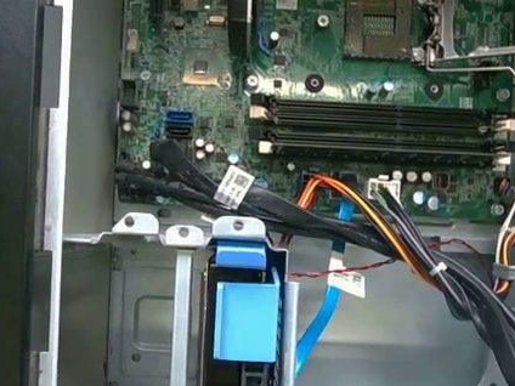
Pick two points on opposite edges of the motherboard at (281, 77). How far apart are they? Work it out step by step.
True size ≈ 24.3 cm
Endpoints: (122, 74), (513, 82)
Size in the image = √((513 − 122)² + (82 − 74)²) = 391 px
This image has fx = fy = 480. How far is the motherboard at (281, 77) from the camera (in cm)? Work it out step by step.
Depth = focal length × true size ÷ size in the image = 480 × 24.3 ÷ 391 = 29.8 cm
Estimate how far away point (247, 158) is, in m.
0.299
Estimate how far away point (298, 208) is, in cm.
23.0
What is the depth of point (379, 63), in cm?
29.9
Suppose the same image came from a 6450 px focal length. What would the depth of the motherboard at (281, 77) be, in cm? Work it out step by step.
Depth = focal length × true size ÷ size in the image = 6450 × 24.3 ÷ 391 = 400.9 cm
